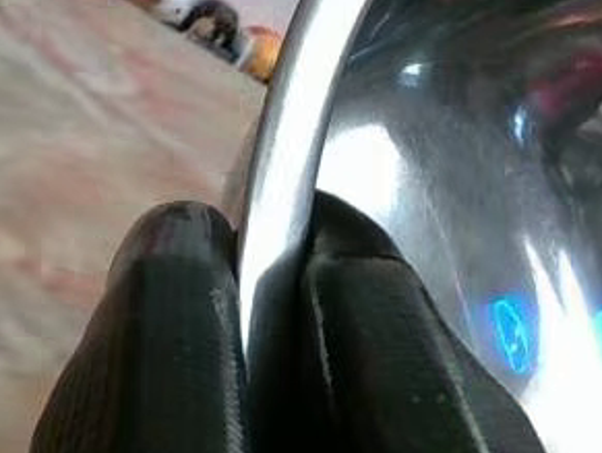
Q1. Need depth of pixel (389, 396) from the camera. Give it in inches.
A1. 2.6 in.

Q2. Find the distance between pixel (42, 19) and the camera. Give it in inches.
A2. 26.2 in.

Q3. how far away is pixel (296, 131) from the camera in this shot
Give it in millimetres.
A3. 84 mm.

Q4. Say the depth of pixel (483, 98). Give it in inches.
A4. 7.0 in.

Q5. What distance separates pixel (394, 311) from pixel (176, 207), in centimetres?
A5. 2.5 cm.

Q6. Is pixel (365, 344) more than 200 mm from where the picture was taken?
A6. No.

